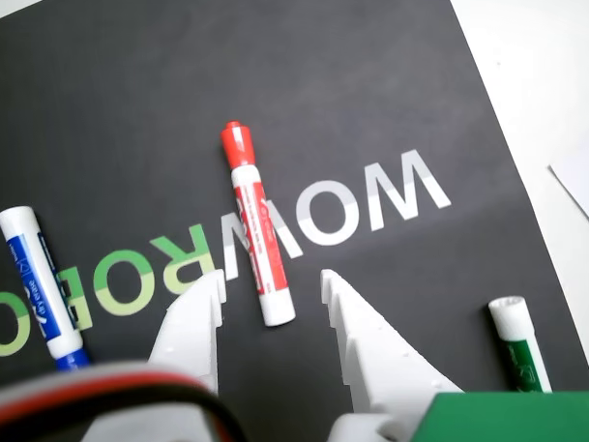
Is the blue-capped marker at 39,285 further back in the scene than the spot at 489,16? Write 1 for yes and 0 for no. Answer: 0
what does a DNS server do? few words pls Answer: translates domain names to IP addresses
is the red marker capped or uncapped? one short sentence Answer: The red marker is capped.
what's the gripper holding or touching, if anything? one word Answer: nothing
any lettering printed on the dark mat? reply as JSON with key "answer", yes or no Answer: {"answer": "yes"}
